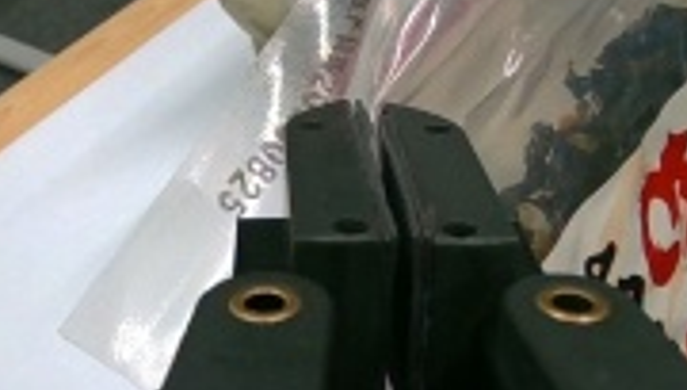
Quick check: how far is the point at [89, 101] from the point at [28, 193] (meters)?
0.086m.
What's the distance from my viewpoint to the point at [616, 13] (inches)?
6.3in.
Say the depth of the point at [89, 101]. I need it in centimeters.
51.3cm.
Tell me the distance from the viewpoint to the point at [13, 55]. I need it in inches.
71.0in.
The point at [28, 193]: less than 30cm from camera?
No.
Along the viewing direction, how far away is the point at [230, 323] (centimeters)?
7.3cm.
